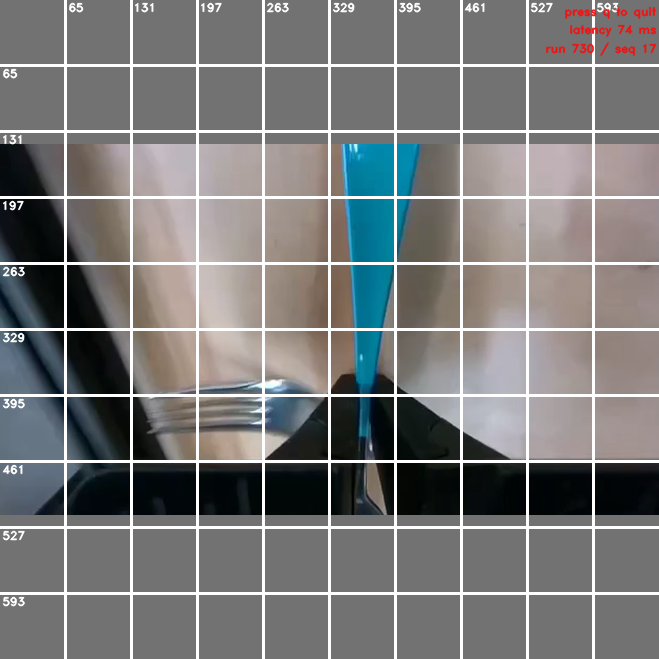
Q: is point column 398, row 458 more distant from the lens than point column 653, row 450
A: no
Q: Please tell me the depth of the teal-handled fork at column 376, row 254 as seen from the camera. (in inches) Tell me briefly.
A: About 3.3 inches.
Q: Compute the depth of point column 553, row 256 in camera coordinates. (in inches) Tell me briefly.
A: 3.1 inches.
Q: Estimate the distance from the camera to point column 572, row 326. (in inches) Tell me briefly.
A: Approximately 3.4 inches.
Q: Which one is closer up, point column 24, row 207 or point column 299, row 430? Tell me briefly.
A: Point column 299, row 430.
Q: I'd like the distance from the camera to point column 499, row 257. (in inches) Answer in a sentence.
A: The depth is 3.3 inches.
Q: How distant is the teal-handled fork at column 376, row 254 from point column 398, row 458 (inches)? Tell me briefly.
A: Straight line: 1.8 inches.
